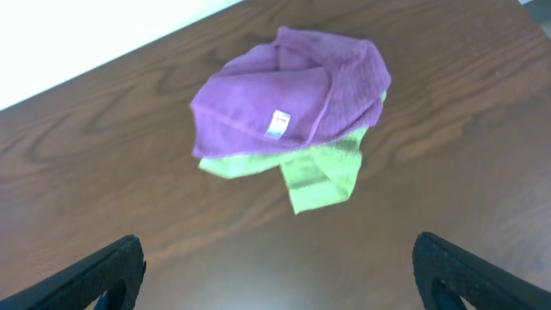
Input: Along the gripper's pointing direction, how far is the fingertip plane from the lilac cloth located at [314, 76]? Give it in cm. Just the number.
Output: 27.5
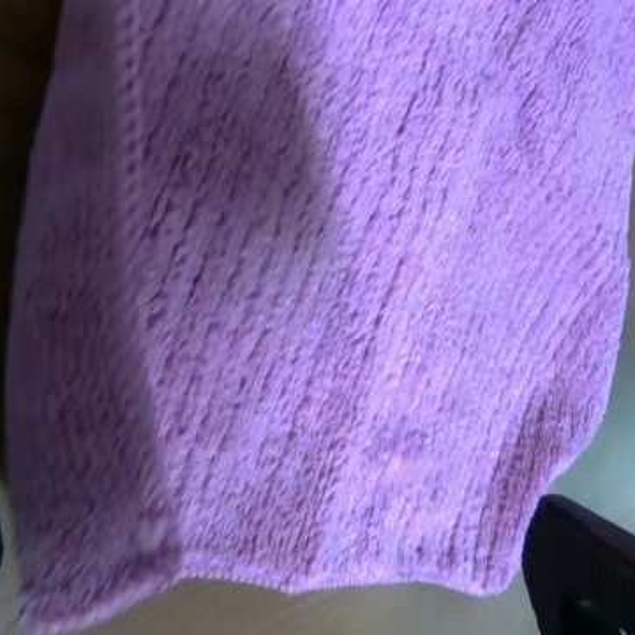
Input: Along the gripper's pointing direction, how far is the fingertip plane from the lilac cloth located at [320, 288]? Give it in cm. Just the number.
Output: 6.4
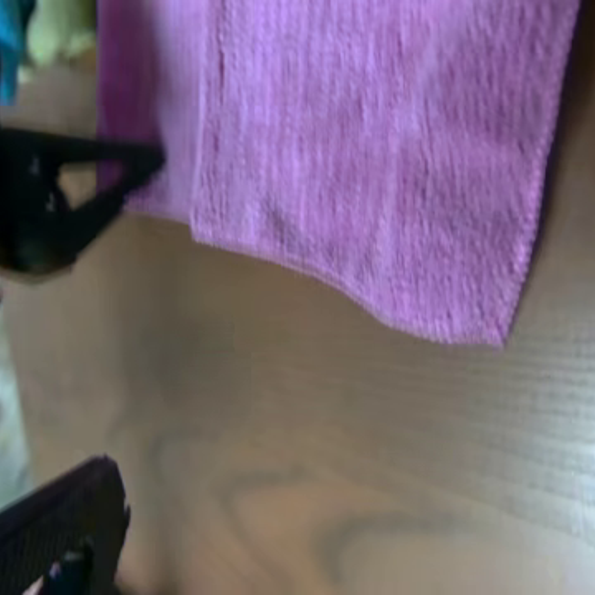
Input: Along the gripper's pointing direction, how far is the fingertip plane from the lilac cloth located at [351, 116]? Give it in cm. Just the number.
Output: 12.6
